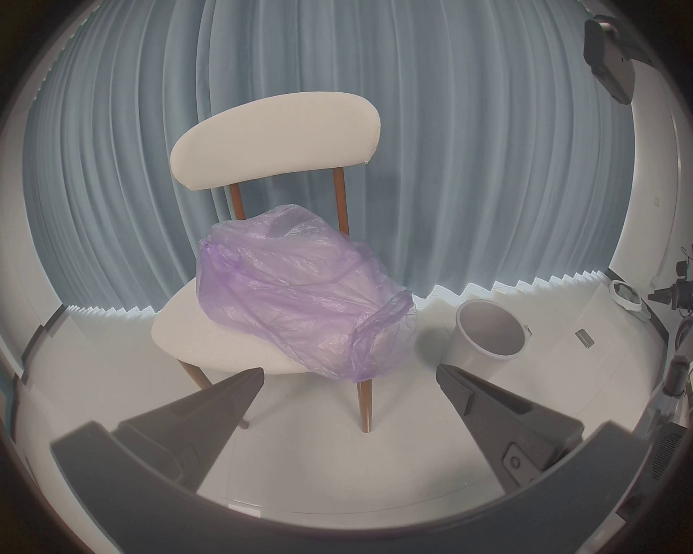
Estimate depth: the spot at pixel (353, 181). Report lengths in centimeters. Reply in plain English.

Estimated at 57 cm.

Estimate depth: the spot at pixel (243, 278). Report lengths in centimeters. Reply in plain English.

Estimated at 24 cm.

Estimate depth: the spot at pixel (362, 235). Report lengths in centimeters. Reply in plain English.

Estimated at 70 cm.

Estimate depth: the spot at pixel (461, 176). Report lengths in centimeters. Reply in plain English.

Estimated at 61 cm.

Estimate depth: the spot at pixel (438, 352). Report lengths in centimeters. Reply in plain English.

Estimated at 62 cm.

Estimate depth: the spot at pixel (416, 367). Report lengths in centimeters. Reply in plain English.

Estimated at 58 cm.

How far is the spot at pixel (500, 172) from me, looking through this camera (centimeters)? Reply in plain English.

The spot at pixel (500, 172) sits about 59 cm away.

